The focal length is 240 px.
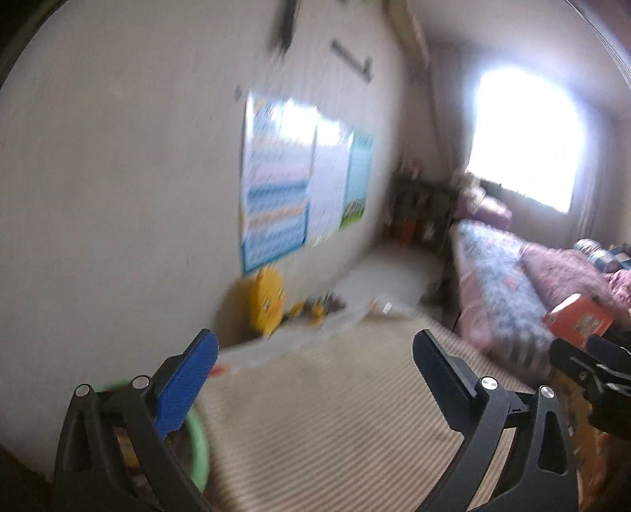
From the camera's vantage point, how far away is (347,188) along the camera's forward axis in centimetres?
130.5

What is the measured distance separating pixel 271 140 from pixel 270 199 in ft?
0.644

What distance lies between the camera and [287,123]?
0.712 meters

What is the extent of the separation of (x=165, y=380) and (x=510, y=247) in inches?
69.90

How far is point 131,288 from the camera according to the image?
425 millimetres

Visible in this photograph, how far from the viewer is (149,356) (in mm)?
496

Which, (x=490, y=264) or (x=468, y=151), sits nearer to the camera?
(x=490, y=264)

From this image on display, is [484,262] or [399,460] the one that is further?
[484,262]

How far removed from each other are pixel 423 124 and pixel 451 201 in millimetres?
910

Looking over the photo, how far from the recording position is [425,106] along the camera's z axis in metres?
2.019

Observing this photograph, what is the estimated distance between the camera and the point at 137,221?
15.86 inches

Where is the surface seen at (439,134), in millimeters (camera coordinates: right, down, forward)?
(1299, -1374, 2039)

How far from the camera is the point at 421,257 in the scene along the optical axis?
2.174 m

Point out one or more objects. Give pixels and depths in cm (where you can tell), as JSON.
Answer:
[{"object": "patterned bed", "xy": [497, 276], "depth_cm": 74.6}, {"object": "striped beige cloth", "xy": [335, 425], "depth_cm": 30.3}, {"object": "orange box", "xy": [578, 321]}, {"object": "bright window", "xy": [525, 138]}, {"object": "dark shelf", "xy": [418, 209], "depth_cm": 234.2}, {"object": "yellow duck toy", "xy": [268, 299], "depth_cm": 79.5}]

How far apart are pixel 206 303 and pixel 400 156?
238.7cm

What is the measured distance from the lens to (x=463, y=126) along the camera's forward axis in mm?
1872

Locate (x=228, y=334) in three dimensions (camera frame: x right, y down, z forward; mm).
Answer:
(-302, 240, 777)

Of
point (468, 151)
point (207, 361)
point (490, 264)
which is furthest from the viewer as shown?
point (468, 151)
